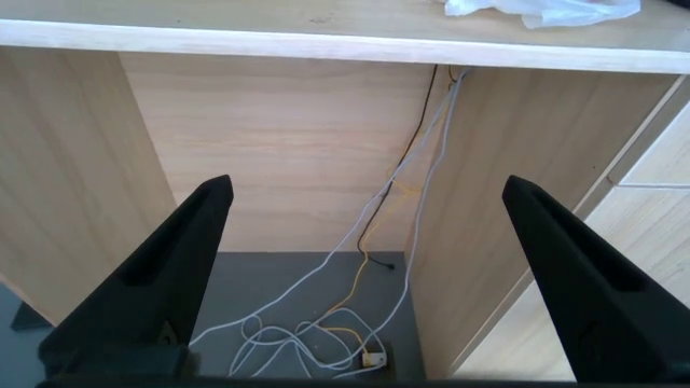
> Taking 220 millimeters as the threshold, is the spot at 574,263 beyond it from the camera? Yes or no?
No
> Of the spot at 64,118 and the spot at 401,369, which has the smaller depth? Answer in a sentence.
Depth-wise, of the spot at 64,118 and the spot at 401,369, the nearer is the spot at 64,118.
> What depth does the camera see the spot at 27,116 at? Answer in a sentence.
From where the picture was taken, the spot at 27,116 is about 518 millimeters away.
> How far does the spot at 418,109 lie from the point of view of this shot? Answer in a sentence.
Measured from the camera, the spot at 418,109 is 854 millimeters away.
